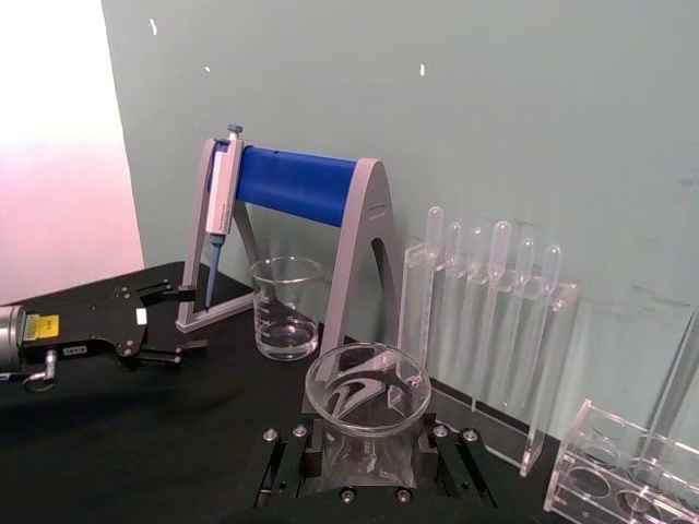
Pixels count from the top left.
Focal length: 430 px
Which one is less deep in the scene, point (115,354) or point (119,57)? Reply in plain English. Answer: Comparing how far point (115,354) and point (119,57) are from the camera, the nearer is point (115,354).
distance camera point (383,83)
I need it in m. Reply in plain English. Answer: Along the camera's viewing axis, point (383,83) is 0.487 m out.
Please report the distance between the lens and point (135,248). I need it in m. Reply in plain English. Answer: The image puts point (135,248) at a depth of 1.106 m.
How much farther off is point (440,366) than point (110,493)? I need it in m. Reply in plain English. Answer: Measured from the camera, point (440,366) sits behind point (110,493) by 0.158 m.
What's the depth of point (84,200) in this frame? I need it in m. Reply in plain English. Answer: Point (84,200) appears at a camera distance of 0.987 m.
